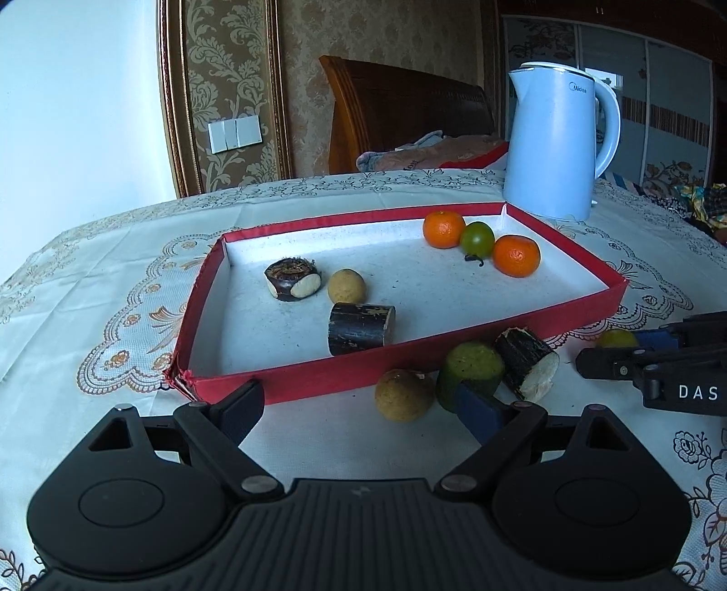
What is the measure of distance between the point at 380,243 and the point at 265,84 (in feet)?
2.86

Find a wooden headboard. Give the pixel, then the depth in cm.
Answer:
(400,114), 135.0 cm

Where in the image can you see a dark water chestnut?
(293, 280)

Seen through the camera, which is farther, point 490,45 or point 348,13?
point 490,45

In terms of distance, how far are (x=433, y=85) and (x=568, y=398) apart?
6.275 ft

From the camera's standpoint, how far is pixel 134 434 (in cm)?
7.1

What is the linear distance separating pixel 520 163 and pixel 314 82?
971mm

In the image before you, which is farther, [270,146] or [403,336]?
[270,146]

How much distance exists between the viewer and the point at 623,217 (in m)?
0.45

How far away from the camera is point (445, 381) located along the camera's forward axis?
0.17m

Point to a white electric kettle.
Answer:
(557, 141)

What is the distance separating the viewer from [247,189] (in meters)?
0.59

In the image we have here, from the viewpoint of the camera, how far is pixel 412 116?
4.705 ft

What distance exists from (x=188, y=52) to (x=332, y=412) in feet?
3.15

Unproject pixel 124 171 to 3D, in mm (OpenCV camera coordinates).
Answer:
(-611, -340, 682)

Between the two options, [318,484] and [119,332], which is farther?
[119,332]

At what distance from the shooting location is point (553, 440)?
0.09 meters

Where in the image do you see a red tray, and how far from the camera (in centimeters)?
(318, 378), 16.9 centimeters

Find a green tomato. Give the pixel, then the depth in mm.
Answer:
[477, 239], 292 mm

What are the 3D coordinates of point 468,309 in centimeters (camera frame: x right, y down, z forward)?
(8.2, 0.5, 24.7)

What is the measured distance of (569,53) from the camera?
2.25m

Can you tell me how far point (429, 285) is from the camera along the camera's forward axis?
0.907 ft

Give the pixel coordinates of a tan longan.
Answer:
[346, 287]
